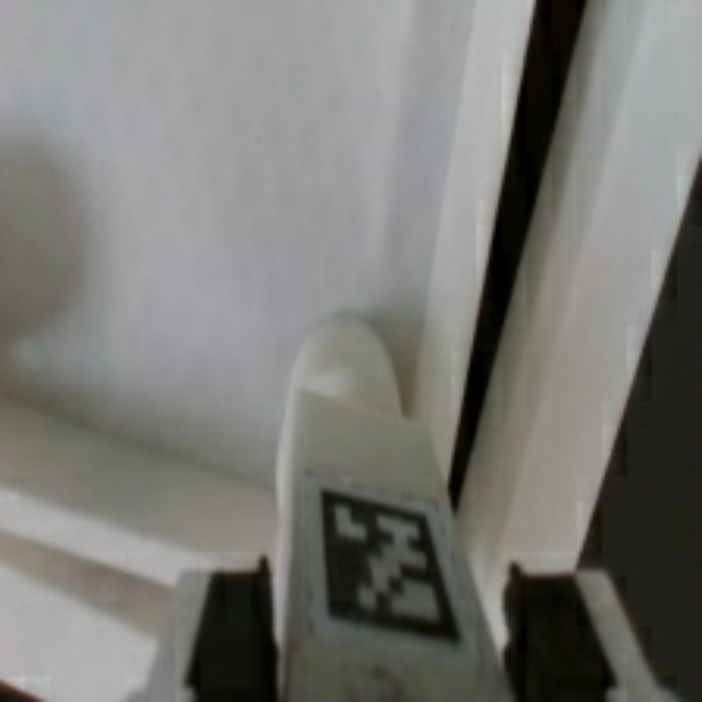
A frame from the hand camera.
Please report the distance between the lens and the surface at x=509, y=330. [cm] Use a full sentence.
Along the camera's viewing axis, the surface at x=509, y=330 is 13.1 cm out.
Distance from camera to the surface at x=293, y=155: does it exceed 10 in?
no
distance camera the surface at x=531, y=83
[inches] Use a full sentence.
The distance between the lens and the surface at x=531, y=83 is 5.0 in.
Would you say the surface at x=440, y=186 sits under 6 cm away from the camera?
no
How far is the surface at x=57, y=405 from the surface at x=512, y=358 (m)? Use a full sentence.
The surface at x=57, y=405 and the surface at x=512, y=358 are 0.125 m apart.
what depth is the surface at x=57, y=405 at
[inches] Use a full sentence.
The surface at x=57, y=405 lies at roughly 5.5 in from the camera.
